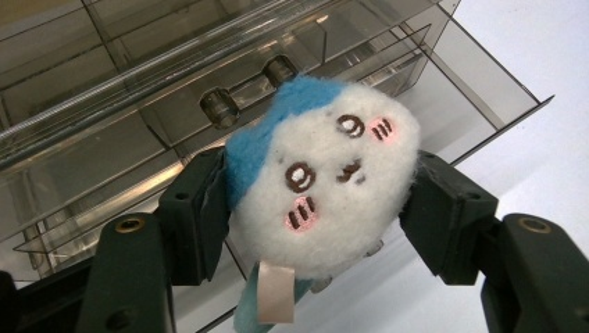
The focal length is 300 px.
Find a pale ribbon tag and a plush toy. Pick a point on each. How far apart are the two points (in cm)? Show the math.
Pale ribbon tag: at (275, 275), depth ≈ 7.3 cm
Plush toy: at (321, 161), depth ≈ 7.2 cm
Gap in the image plane ≈ 3.0 cm
Depth gap = 7.3 − 7.2 = 0.1 cm
Distance = √(gap in the image plane² + depth gap²) = √(3.0² + 0.1²) = 3.0 cm
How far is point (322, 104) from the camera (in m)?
0.080
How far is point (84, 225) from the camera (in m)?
0.167
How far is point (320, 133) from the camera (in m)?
0.075
